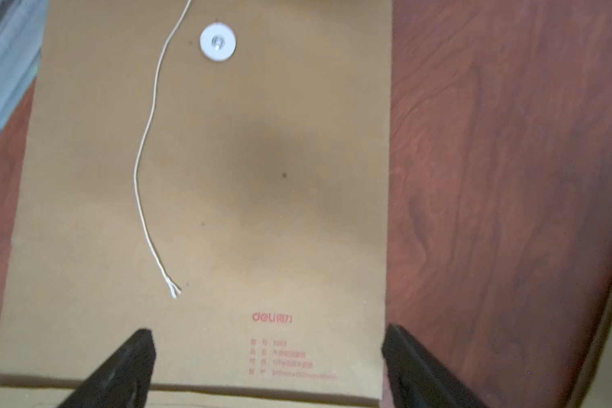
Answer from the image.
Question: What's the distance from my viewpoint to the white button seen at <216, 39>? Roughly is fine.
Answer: 8in

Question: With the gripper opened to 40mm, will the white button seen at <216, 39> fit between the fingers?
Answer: yes

